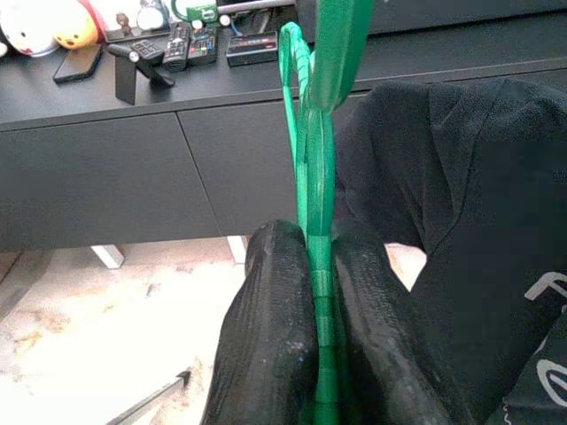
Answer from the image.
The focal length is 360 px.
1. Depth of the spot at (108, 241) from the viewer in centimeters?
84.4cm
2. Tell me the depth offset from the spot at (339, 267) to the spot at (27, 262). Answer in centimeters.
109.7cm
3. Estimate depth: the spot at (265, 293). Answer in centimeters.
6.4cm
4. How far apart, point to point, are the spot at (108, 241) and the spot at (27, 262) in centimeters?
55.0cm
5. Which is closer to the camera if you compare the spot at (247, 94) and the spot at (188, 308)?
the spot at (247, 94)
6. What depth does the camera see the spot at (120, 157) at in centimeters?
66.1cm
